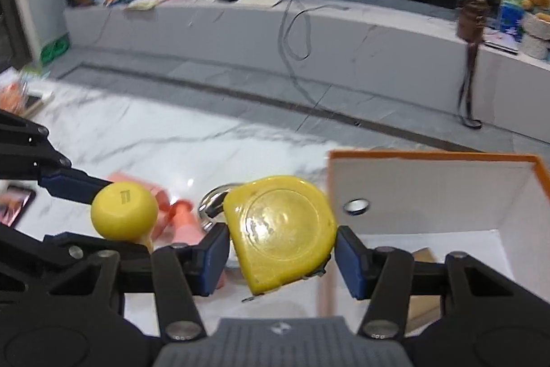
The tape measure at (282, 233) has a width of 4.3 centimetres.
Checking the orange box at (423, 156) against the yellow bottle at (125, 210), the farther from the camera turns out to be the orange box.
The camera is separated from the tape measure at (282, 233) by 13.5 centimetres.
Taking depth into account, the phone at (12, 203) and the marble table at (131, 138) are 22.3 centimetres apart.
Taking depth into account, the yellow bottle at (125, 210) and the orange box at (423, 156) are 23.1 centimetres apart.
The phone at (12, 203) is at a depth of 37.0 centimetres.
